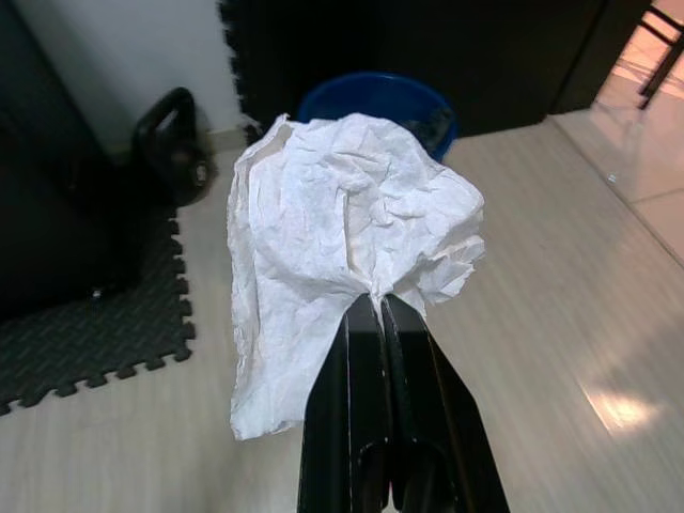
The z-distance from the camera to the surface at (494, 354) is 87.1 centimeters.
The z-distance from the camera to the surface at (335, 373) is 7.9 centimeters.
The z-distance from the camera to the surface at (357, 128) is 14.3 centimeters.
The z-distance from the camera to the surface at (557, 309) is 92.4 centimeters.
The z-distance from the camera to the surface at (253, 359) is 13.5 centimeters.
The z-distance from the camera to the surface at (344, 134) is 14.2 centimeters.
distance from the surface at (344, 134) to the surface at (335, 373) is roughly 8.7 centimeters
